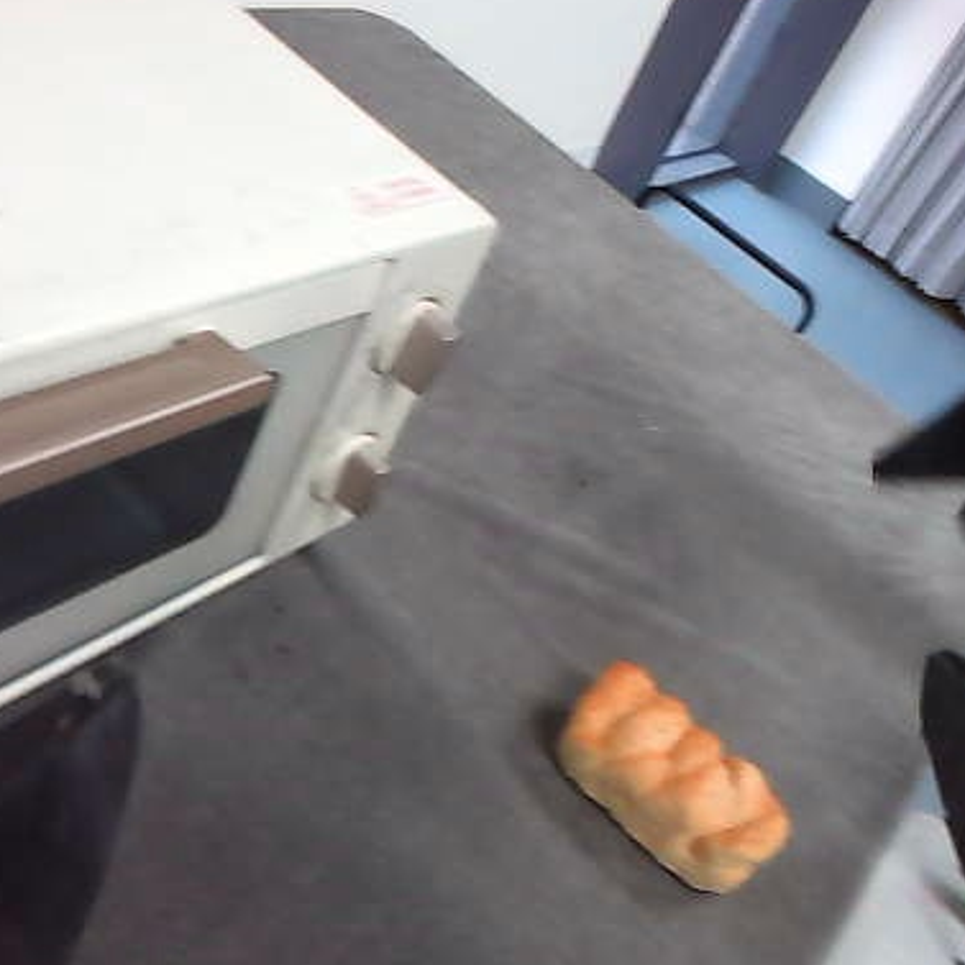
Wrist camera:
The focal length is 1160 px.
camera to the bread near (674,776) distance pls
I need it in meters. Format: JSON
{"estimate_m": 0.508}
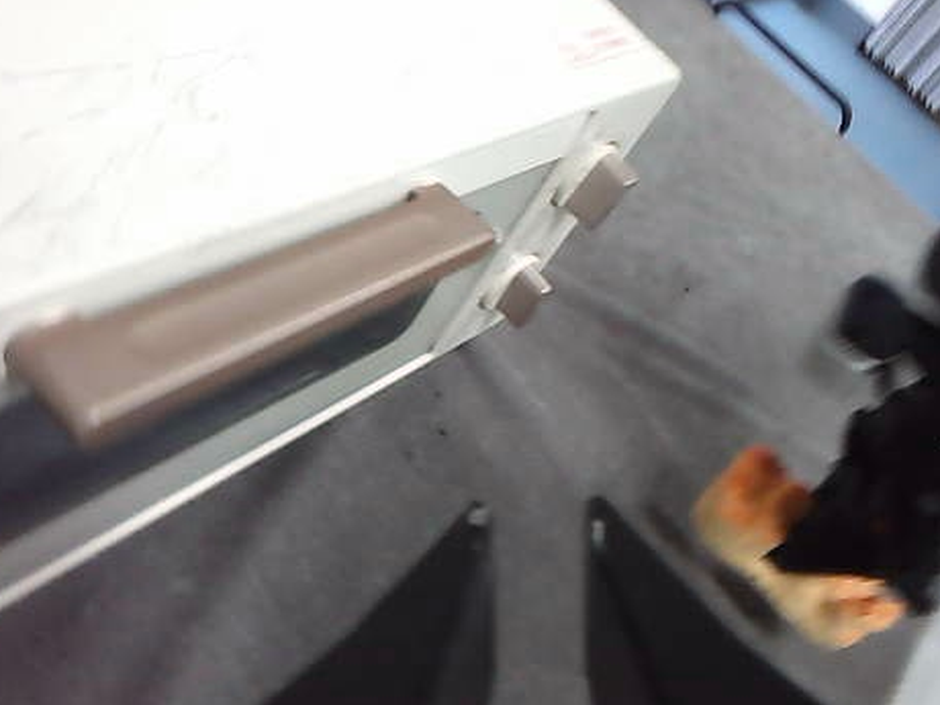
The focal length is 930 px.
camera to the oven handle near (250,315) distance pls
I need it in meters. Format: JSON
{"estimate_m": 0.222}
